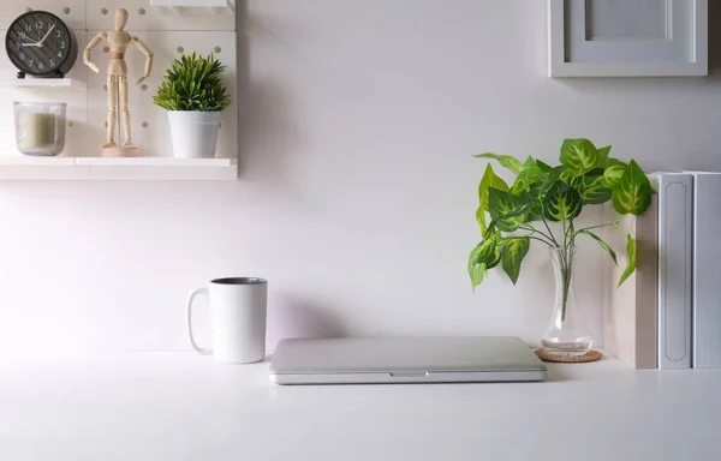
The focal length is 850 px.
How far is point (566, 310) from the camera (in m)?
1.322
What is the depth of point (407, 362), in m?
1.190
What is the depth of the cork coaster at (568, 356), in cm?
130.9
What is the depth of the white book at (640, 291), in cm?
125.7
